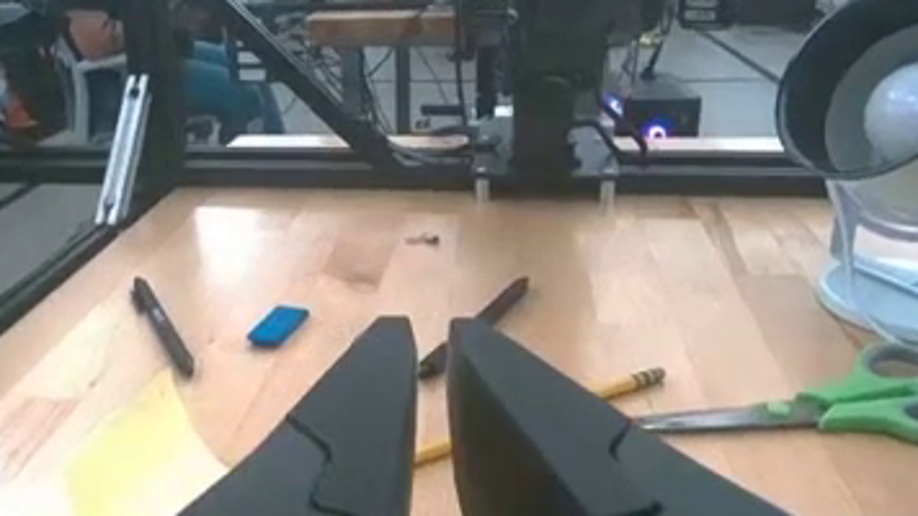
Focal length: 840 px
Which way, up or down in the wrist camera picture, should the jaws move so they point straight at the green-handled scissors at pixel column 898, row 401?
Down.
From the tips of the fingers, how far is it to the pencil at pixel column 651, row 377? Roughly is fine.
0.37 m.
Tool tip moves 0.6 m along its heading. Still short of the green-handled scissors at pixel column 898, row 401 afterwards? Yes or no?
No.
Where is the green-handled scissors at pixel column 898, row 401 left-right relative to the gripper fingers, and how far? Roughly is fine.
0.26 m to the right.
